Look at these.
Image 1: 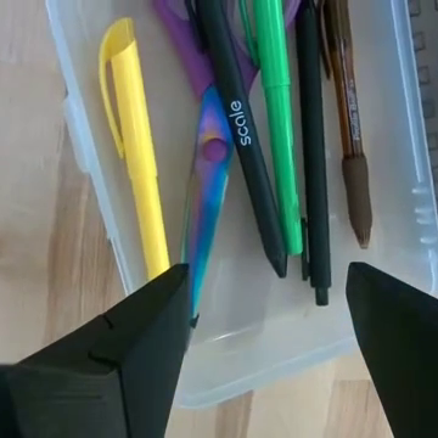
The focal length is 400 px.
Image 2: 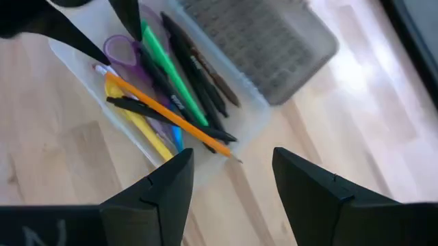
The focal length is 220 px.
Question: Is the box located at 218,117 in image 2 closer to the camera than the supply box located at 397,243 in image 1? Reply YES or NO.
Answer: NO.

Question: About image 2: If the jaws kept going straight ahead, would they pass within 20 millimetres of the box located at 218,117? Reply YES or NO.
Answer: NO.

